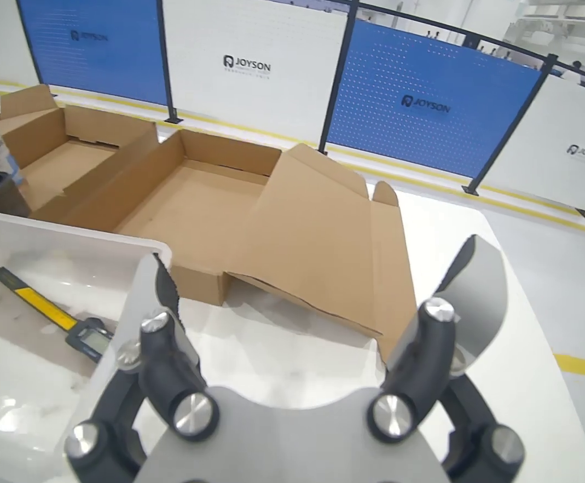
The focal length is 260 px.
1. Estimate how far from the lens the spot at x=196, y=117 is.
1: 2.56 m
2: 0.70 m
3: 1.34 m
1
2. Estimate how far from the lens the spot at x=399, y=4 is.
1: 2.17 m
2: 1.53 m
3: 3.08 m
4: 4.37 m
1
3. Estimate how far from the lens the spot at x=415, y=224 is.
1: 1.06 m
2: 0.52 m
2
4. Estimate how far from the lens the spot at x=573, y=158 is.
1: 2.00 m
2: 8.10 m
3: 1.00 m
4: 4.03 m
1
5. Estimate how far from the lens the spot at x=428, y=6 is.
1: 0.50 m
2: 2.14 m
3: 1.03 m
2
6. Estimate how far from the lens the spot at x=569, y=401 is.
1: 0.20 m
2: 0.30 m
2
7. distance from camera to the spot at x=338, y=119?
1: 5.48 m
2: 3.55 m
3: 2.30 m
3
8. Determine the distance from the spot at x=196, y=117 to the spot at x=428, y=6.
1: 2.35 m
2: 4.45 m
1
